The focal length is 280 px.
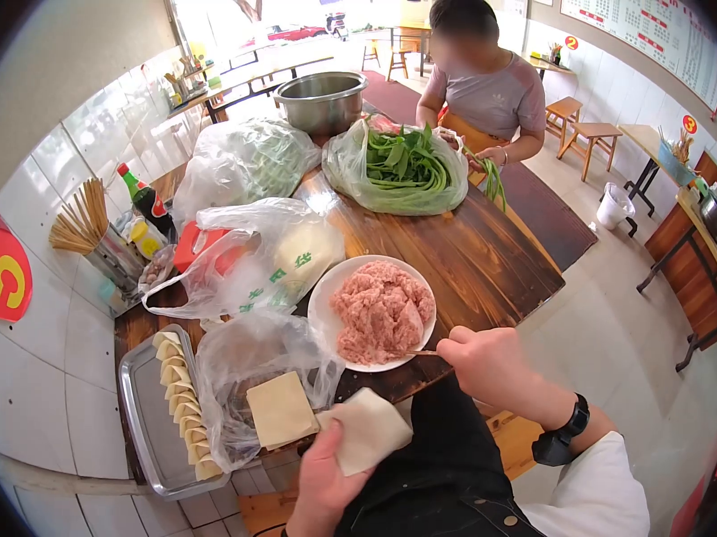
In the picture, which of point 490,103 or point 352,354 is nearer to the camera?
point 352,354

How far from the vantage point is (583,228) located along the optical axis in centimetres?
149.1

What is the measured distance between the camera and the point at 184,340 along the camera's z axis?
1.374ft

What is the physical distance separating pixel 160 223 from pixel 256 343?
20.70 inches

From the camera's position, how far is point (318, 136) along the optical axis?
0.820 metres

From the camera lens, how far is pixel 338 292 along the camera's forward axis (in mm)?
432

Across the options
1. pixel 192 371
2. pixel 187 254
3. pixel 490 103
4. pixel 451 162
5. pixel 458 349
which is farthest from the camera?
pixel 490 103

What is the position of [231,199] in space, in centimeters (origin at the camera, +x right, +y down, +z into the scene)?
(-27.2, -14.9, 53.4)

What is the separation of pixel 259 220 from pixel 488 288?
0.396 metres

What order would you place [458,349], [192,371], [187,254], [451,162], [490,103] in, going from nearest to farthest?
[458,349]
[192,371]
[187,254]
[451,162]
[490,103]

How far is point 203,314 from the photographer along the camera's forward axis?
0.370m

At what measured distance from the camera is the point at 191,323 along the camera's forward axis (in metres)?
0.470

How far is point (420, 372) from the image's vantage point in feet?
1.282

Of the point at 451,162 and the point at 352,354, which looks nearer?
the point at 352,354

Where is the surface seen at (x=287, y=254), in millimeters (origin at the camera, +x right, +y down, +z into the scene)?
(-92, -19, 351)

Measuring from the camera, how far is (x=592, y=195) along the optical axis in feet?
5.440

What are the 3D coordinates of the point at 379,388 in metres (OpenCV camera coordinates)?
(0.031, 0.179, 0.383)

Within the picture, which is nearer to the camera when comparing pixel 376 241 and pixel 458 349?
pixel 458 349

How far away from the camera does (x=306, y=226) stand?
14.11 inches

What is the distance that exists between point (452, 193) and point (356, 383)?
429 millimetres

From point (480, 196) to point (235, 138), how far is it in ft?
2.203

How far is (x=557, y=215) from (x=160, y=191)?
7.641 ft

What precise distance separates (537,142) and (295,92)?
85.2 cm
